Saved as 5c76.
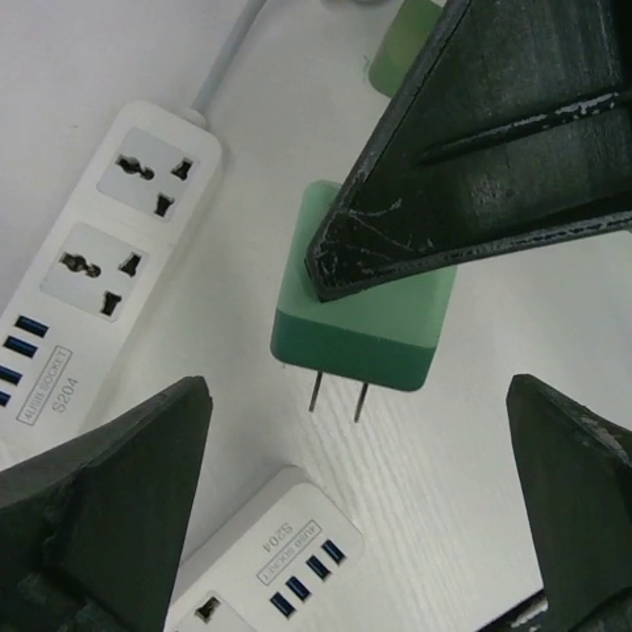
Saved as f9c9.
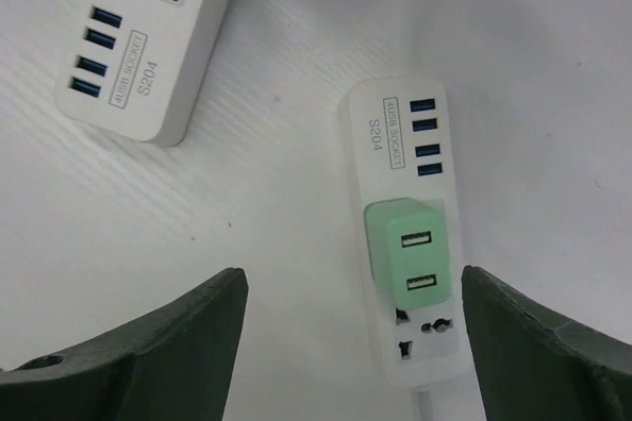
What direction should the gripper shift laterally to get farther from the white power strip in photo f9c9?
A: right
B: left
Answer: A
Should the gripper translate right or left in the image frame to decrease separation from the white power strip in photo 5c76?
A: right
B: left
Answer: B
